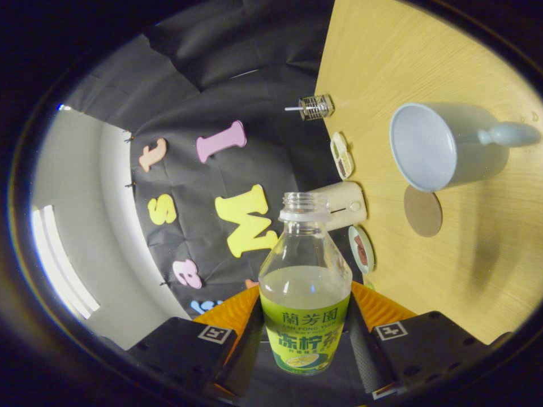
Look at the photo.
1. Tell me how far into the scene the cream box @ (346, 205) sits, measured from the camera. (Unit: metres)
0.497 metres
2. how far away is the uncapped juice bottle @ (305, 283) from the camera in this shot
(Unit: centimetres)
9.5 centimetres
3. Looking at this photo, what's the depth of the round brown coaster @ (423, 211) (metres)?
0.238 metres
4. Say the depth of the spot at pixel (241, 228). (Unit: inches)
35.7 inches
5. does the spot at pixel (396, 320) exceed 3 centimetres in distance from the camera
Yep
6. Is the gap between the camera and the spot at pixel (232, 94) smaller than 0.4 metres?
Nope
